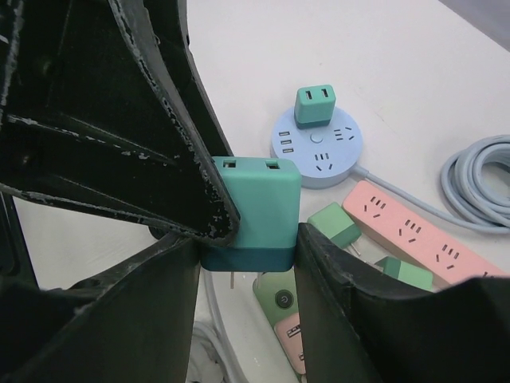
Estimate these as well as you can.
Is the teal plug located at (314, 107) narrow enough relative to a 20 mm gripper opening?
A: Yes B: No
B
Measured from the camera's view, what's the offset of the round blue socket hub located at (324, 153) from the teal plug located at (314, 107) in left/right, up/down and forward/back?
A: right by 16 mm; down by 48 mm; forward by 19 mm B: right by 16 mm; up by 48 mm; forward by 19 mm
A
